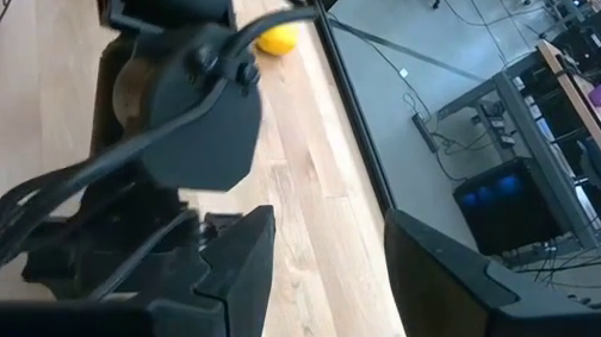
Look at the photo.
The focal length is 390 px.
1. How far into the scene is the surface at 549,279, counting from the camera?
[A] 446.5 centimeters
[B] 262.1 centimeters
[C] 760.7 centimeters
[B] 262.1 centimeters
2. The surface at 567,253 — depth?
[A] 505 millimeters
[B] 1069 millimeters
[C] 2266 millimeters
[C] 2266 millimeters
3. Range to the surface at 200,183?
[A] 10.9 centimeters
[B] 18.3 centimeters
[B] 18.3 centimeters
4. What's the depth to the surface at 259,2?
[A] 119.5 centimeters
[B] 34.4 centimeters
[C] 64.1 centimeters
[C] 64.1 centimeters
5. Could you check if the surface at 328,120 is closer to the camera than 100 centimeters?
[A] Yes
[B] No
[A] Yes
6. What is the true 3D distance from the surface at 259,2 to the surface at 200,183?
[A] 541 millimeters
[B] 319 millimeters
[A] 541 millimeters
